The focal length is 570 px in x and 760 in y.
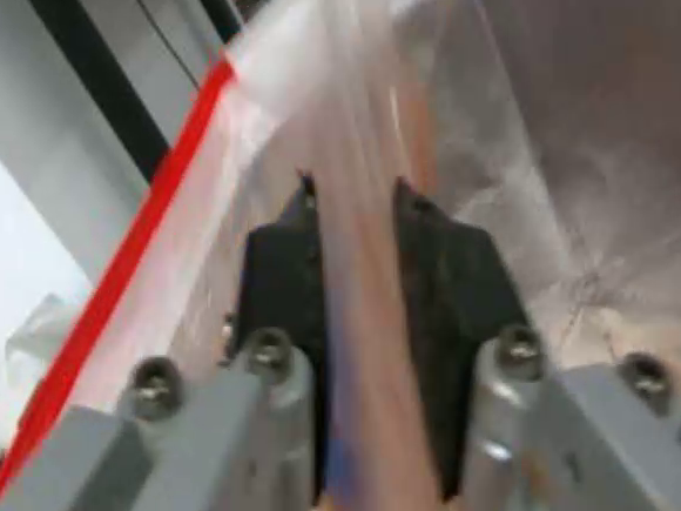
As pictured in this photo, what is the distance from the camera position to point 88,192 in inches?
33.20

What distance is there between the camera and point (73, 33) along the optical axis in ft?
2.459

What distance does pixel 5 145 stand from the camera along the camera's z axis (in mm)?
724

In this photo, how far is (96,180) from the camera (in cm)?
86.4

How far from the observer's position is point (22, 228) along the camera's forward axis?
75.4 cm

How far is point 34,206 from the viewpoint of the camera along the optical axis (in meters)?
0.745

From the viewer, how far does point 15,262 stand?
30.57 inches

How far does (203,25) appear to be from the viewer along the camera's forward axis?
4.140 ft

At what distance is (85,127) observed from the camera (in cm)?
86.8
